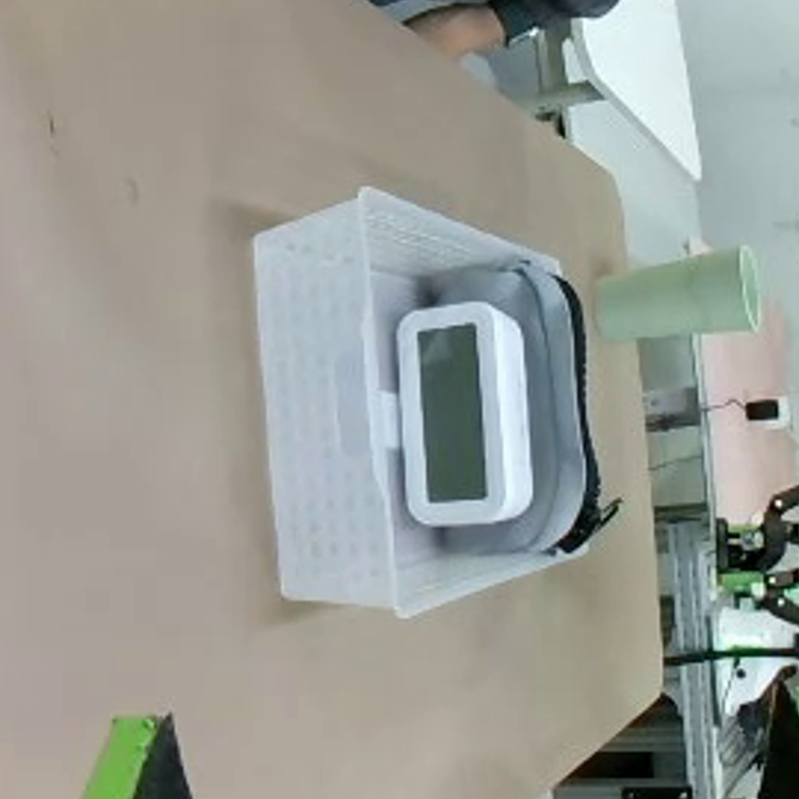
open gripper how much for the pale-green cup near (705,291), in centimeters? 7.0 cm
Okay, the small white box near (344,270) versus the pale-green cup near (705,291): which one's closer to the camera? The small white box
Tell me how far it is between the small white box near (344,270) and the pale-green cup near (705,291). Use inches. 22.9 in
